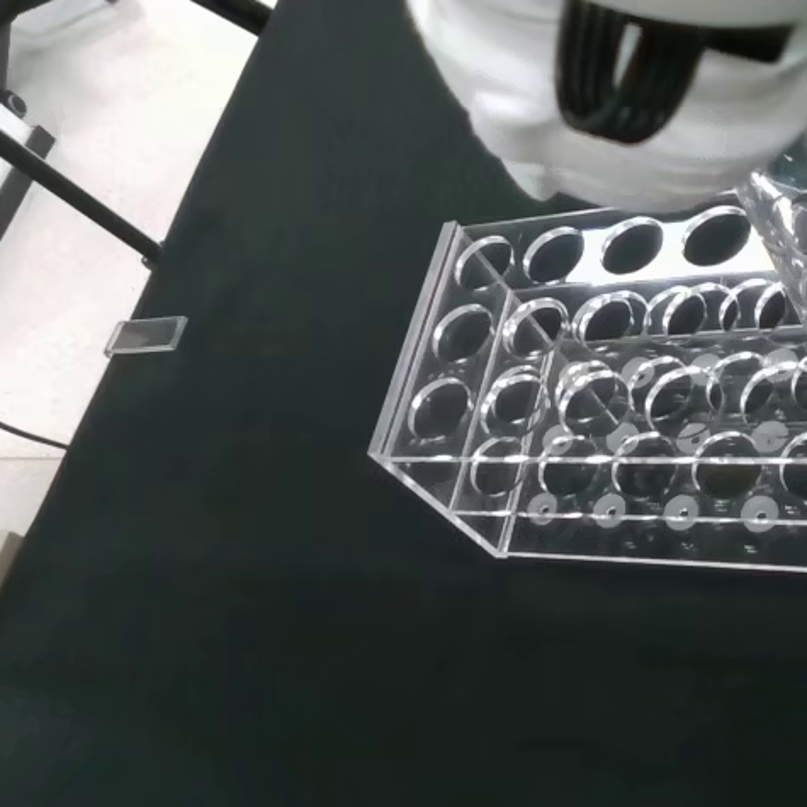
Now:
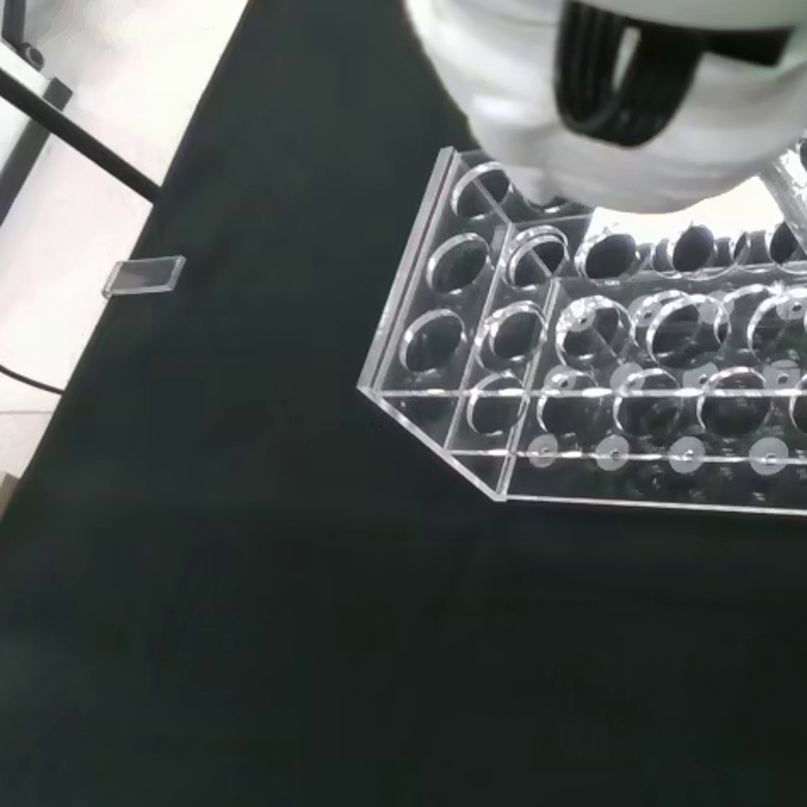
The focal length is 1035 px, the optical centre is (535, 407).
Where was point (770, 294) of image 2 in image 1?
[760, 365]
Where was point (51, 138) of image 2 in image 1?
[33, 185]
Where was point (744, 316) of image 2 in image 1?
[737, 388]
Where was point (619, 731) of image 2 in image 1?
[621, 783]
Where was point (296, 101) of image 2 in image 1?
[294, 165]
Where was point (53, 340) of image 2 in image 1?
[36, 386]
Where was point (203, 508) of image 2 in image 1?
[207, 566]
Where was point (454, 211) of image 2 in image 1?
[458, 282]
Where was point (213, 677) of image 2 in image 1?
[220, 733]
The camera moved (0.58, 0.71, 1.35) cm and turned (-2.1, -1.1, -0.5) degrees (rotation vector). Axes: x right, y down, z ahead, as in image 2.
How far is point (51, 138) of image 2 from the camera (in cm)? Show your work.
Match in image 1: (33, 185)
Lens distortion: small
With the camera's turn undone = (33, 185) rotated by (2.1, 1.1, 0.5) degrees = (55, 143)
Parallax in y = 143 - 138 = 5 px, too small to triangulate
Depth ≈ 235.1 cm
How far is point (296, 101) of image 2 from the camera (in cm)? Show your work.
Match in image 1: (294, 165)
Lens distortion: small
With the camera's turn undone = (294, 165) rotated by (2.1, 1.1, 0.5) degrees = (315, 124)
Parallax in y = 124 - 101 = 23 px
Pixels from centre = 124 - 407 = -283 px
Depth = (focal length · move down - pixels from centre · move ahead) / parallax = (1035 · 0.71 - (-283) · 1.35) / 23 = (734.85 - (-382.05)) / 23 = 1116.9 / 23 = 48.6 cm
